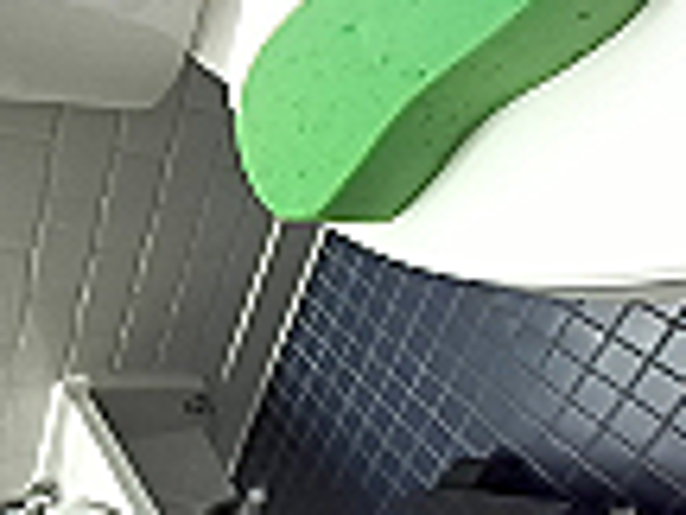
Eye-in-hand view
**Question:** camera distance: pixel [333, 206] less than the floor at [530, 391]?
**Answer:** Yep.

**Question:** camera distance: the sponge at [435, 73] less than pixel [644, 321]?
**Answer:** Yep.

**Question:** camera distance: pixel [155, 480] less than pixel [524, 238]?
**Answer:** Nope.

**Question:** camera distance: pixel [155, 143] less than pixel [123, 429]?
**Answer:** Yep.

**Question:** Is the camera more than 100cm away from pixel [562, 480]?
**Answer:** Nope.

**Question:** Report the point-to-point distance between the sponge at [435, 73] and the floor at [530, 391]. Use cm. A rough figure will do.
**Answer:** 62cm.

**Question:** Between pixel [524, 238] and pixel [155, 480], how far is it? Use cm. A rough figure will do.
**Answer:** 92cm.

